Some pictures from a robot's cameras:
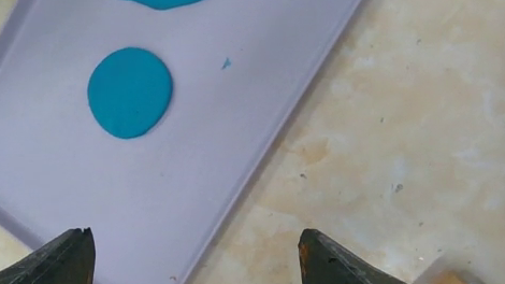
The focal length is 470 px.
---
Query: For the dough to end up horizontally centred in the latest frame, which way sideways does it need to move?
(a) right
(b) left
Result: a
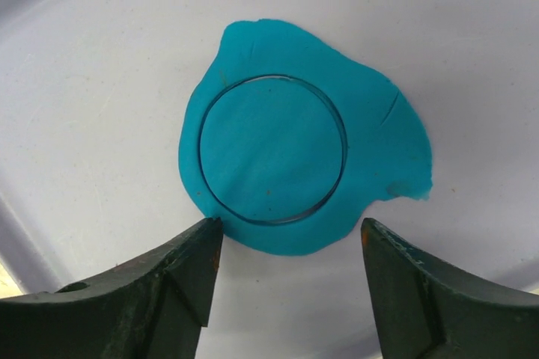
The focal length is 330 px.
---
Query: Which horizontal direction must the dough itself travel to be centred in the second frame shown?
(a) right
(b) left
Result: b
